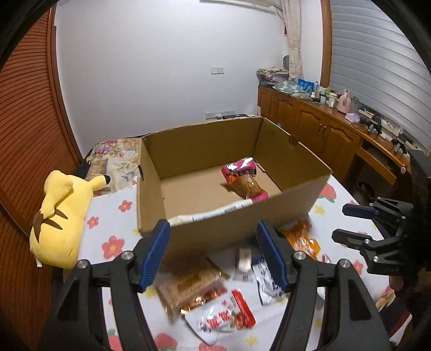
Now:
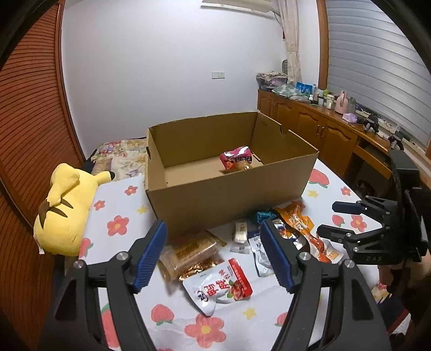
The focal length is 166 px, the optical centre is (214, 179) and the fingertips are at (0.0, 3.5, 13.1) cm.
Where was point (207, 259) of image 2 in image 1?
[209, 290]
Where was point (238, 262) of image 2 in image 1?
[241, 293]
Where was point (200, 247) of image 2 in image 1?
[202, 280]
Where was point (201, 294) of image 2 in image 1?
[204, 326]
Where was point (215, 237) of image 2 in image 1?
[218, 269]
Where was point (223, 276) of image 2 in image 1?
[226, 307]
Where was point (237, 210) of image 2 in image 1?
[241, 235]
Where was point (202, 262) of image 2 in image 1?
[204, 294]
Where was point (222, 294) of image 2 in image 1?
[225, 325]
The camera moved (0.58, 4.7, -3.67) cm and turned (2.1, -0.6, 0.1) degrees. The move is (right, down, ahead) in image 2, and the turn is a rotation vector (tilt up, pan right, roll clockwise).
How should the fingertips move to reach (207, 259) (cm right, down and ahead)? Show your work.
Same point in image 1: (209, 290)
Lens distortion: too large to triangulate
Depth by eye: about 24.1 cm
Right of the camera: about -1.1 cm
Down from the camera: about 12.7 cm
Offset = (right, down, depth) - fingertips = (-1.1, 12.7, 24.1) - (0.0, 3.5, 13.1) = (-1.1, 9.2, 11.0) cm
Is that point where the fingertips would close? no
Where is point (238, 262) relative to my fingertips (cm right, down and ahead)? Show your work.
Same point in image 1: (241, 293)
Lens distortion: too large to triangulate
Depth by eye: about 23.0 cm
Right of the camera: about 3.7 cm
Down from the camera: about 12.7 cm
Offset = (right, down, depth) - fingertips = (3.7, 12.7, 23.0) - (0.0, 3.5, 13.1) = (3.7, 9.2, 9.9) cm
Is that point where the fingertips would close? no
